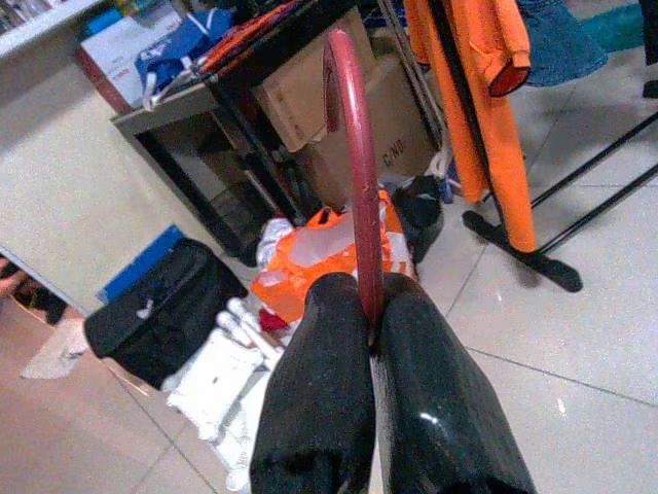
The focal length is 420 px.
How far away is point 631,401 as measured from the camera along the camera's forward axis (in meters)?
0.692

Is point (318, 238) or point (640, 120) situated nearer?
point (318, 238)

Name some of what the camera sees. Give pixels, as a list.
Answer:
- red hanger [353, 155]

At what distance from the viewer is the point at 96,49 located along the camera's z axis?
113.4 cm

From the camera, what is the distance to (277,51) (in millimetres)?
980

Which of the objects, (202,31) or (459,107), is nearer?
(459,107)

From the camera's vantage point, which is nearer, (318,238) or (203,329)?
(318,238)

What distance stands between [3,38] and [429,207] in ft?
3.715

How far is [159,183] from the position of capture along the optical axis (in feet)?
4.648

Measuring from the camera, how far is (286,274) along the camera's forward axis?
90.1cm

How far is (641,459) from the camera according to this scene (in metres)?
0.635

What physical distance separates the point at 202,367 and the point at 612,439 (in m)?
0.935

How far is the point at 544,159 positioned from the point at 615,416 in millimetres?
747

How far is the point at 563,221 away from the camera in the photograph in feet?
3.299

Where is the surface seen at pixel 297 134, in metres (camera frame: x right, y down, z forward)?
(-0.088, -0.285, 1.061)

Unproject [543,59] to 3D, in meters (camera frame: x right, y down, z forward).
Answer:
(0.325, -0.289, 0.639)

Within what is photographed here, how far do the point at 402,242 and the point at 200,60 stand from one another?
0.673m

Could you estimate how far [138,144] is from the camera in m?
1.321
